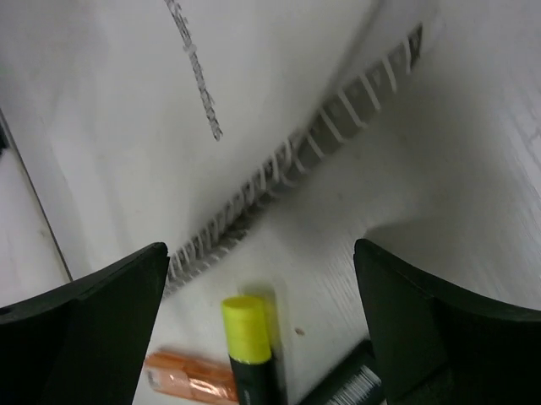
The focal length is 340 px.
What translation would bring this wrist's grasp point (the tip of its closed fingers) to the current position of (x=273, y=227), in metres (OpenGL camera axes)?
(0.006, 0.007, -0.028)

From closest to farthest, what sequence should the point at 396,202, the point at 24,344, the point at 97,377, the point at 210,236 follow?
the point at 24,344 < the point at 97,377 < the point at 396,202 < the point at 210,236

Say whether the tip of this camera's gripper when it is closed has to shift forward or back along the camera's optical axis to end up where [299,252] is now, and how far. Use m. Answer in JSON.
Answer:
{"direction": "forward", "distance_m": 0.022}

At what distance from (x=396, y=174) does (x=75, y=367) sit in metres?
0.127

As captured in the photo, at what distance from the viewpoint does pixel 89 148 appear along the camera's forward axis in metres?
0.252

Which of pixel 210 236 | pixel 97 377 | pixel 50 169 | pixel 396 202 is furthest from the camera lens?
pixel 50 169

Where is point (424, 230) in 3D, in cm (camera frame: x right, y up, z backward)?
(6.3, -1.1, -13.8)

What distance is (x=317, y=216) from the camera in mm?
162

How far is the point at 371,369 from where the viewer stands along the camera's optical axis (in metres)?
0.148

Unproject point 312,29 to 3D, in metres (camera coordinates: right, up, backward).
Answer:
(0.018, 0.078, -0.147)

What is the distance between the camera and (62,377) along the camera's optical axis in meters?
0.075

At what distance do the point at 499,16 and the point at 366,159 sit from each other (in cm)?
6.6

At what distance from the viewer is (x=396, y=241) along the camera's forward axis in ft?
0.474

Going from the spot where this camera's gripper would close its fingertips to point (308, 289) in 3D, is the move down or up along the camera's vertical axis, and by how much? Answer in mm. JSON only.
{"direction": "down", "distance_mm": 25}

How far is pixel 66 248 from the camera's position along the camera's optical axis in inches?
11.74

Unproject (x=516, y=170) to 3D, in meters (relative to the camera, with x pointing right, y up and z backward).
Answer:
(0.087, 0.012, -0.118)

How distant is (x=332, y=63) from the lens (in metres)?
0.145

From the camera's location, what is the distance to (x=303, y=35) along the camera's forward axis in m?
0.149

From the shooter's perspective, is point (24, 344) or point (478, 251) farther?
point (478, 251)

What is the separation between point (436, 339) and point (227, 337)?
0.455ft

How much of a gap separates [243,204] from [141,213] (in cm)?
9.0

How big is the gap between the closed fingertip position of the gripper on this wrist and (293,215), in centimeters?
2.9

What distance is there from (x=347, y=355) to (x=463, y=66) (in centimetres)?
13.4

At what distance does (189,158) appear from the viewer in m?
0.199

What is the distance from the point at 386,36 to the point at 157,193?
0.528ft

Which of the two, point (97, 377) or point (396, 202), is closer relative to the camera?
point (97, 377)

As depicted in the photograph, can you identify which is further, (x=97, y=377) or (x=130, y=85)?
(x=130, y=85)
